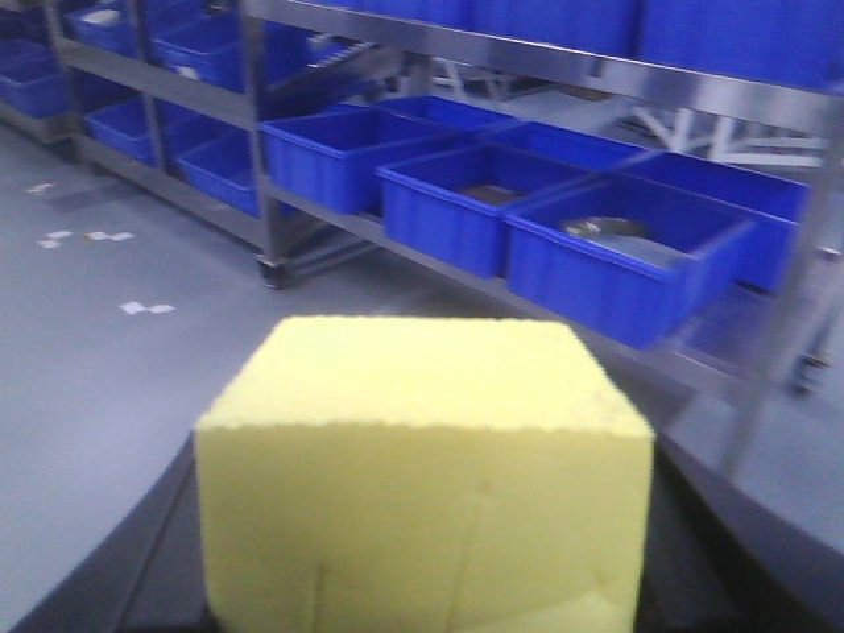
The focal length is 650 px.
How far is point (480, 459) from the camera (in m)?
0.077
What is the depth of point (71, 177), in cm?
308.5
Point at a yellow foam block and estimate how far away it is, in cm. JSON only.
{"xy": [425, 455], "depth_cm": 7.6}
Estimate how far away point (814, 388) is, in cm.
175.2
